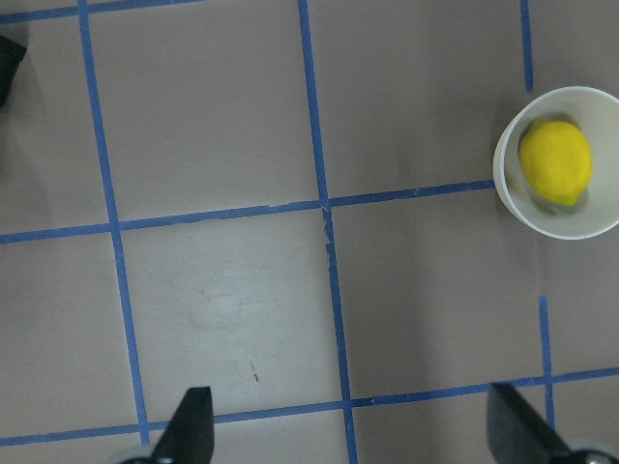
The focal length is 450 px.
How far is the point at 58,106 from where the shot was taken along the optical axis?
49.5 cm

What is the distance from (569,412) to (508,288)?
0.172 meters

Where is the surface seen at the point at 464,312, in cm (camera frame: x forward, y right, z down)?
(52.5, 17.8, 9.2)

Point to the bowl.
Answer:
(513,197)

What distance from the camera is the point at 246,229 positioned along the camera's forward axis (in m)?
0.511

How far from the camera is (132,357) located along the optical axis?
521 millimetres

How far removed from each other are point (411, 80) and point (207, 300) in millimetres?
339

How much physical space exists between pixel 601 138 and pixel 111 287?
0.564 meters

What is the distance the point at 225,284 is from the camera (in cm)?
51.6

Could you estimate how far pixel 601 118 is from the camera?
1.521 ft

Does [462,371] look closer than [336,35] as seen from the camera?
No

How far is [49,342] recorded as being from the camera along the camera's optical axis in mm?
518

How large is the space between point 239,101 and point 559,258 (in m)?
0.410

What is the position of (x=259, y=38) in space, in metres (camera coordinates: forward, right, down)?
(0.493, -0.058, -0.215)

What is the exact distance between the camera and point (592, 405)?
538 mm

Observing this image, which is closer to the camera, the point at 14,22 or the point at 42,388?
the point at 14,22

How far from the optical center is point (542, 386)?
53.4cm
